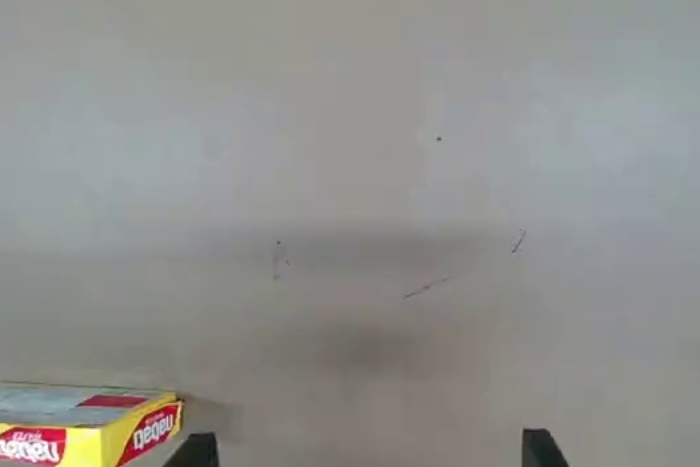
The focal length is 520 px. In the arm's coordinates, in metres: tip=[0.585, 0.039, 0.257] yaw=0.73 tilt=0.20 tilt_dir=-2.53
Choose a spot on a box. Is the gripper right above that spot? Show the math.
Box: at (76, 428)
Going straight down, the gripper lands at: (456, 294)
Error right in the image: about -0.273 m
Error up in the image: about -0.094 m
Image right, in the arm's axes = (cos(yaw), sin(yaw)) = (cos(0.73), sin(0.73)) = (0.745, 0.667)
Image up, in the arm's axes = (-sin(yaw), cos(yaw)) = (-0.667, 0.745)
Move = error right * image right + error up * image up = -0.273 * (0.745, 0.667) + (-0.094) * (-0.667, 0.745) = (-0.141, -0.252) m
New position = tip + move = (0.585, 0.039) + (-0.141, -0.252) = (0.444, -0.213) m
Length of the move = sqrt((-0.141)^2 + (-0.252)^2) = 0.289 m
Lined up (within 0.02 m)? 0.289 >= 0.02, so no
